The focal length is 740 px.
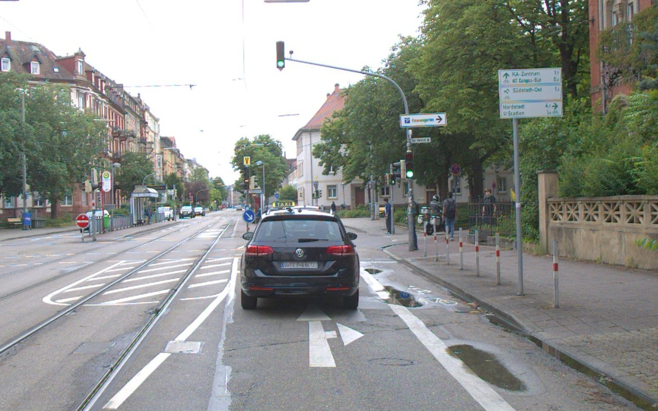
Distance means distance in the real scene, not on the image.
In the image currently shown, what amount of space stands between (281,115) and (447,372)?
51943mm

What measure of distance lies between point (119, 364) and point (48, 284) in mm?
8974

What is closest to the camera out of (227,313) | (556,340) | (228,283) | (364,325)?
(556,340)

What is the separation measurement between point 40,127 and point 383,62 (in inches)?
1253

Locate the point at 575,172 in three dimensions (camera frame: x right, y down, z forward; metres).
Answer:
(5.69, -0.73, 17.26)

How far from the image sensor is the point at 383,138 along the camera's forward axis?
143 feet

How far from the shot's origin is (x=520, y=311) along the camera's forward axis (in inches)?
415

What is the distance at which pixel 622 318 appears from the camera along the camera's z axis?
9.71m

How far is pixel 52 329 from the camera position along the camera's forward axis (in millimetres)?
9471

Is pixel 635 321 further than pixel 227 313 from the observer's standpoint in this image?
No

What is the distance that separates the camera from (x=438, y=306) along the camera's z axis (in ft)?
38.8

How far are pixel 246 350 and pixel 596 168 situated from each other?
1063 centimetres

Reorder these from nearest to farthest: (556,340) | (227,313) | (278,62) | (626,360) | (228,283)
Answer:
(626,360) → (556,340) → (227,313) → (228,283) → (278,62)

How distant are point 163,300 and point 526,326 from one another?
5.85 metres

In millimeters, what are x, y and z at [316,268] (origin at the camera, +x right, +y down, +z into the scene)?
(-168, 823, 10075)

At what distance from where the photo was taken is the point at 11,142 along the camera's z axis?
163 ft

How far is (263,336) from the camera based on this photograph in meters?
9.03

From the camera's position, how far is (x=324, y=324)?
9.95 meters

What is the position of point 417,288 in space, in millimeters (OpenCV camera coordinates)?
(1707, 1514, 14286)

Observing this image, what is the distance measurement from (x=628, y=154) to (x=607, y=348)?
8655 millimetres

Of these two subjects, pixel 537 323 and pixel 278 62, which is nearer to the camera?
pixel 537 323

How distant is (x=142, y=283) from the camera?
1514 cm

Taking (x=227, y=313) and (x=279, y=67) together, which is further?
(x=279, y=67)
